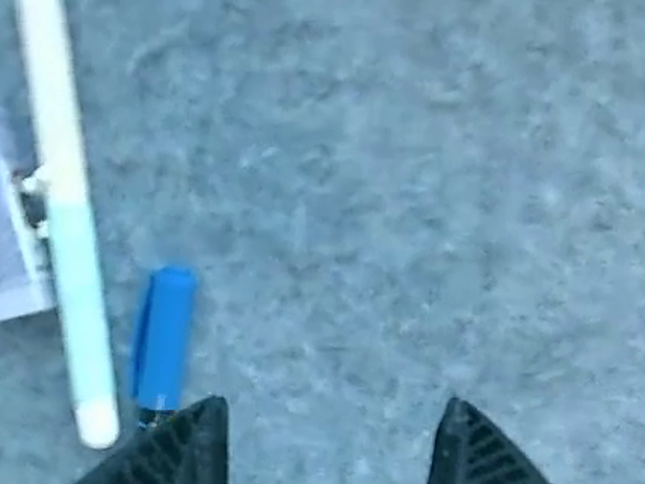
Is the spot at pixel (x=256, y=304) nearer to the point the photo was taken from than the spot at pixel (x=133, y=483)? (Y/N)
N
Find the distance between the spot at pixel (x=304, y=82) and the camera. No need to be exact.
Its depth is about 19 cm.
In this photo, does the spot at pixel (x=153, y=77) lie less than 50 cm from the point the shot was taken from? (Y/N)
Y
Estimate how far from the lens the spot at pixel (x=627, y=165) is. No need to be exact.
19 cm.
